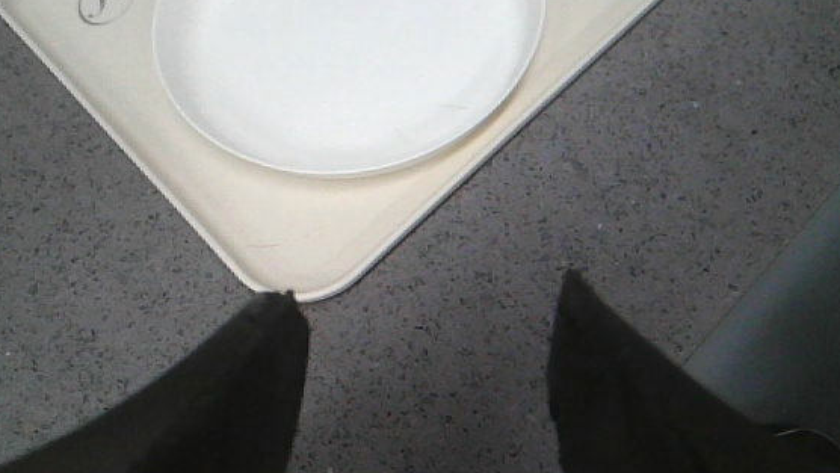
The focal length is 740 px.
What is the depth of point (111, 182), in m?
0.338
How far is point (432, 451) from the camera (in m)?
0.271
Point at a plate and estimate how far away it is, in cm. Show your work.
Location: (348, 20)
Opposite edges: (154, 18), (543, 18)
Span in pixels = 543 − 154 = 389 px
Real span ≈ 18.3 cm
Distance from the camera = focal length × real span ÷ span in pixels = 740 × 18.3 ÷ 389 = 34.8 cm
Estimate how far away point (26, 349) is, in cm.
30.4
